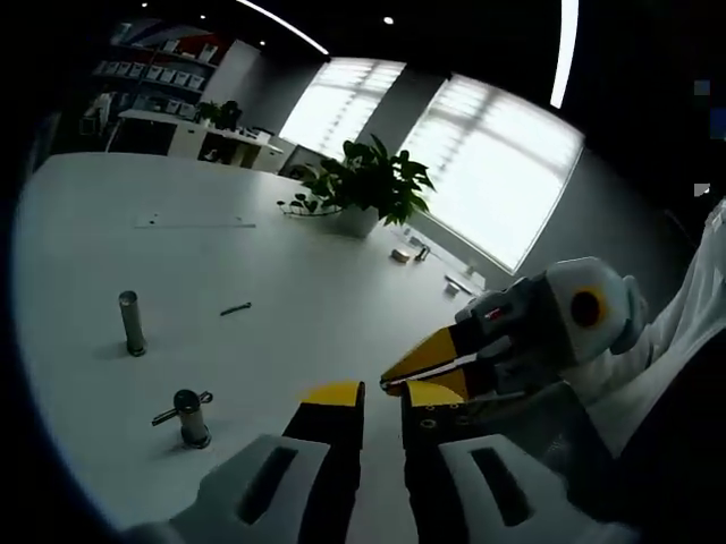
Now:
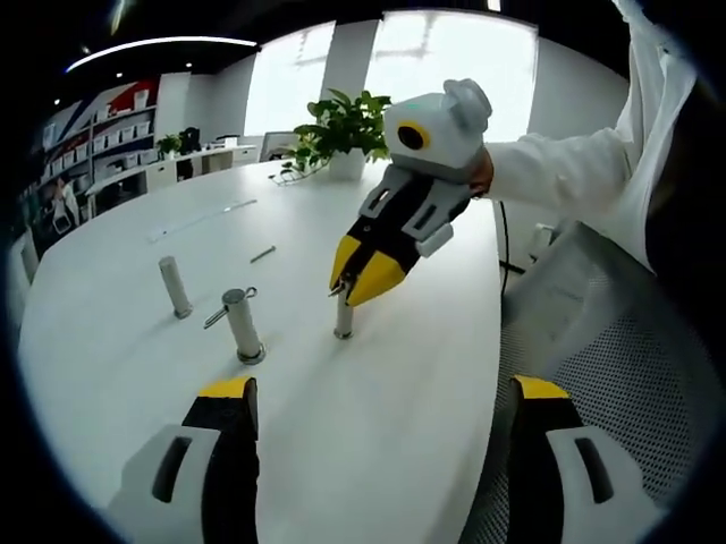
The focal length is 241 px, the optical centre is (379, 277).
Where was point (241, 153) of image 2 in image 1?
[267, 152]
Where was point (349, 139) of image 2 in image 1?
[370, 195]
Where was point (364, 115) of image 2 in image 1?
[394, 174]
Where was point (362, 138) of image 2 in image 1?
[383, 198]
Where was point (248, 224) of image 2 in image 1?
[237, 257]
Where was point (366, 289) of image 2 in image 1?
hidden
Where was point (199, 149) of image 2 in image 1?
[233, 129]
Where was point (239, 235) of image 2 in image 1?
[221, 268]
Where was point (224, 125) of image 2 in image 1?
[265, 118]
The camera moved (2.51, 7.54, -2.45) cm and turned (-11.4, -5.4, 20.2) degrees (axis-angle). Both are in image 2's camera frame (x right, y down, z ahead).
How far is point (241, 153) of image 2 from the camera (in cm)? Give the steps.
In image 1: (267, 152)
Lens distortion: too large to triangulate
Depth by eye ~ 249.8 cm
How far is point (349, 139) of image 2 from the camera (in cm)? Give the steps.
In image 1: (370, 195)
Lens distortion: too large to triangulate
Depth by eye ~ 71.6 cm
